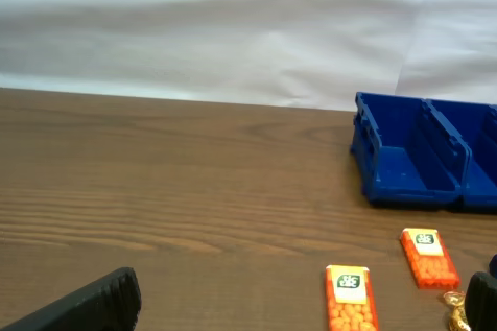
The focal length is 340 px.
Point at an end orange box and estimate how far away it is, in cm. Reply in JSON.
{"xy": [435, 275], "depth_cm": 30.7}
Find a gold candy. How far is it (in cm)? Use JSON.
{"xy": [454, 298], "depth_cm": 29.6}
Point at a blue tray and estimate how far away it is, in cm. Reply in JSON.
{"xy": [447, 159], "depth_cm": 39.6}
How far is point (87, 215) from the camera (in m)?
0.347
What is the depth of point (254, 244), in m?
0.334
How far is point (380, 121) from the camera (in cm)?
49.5
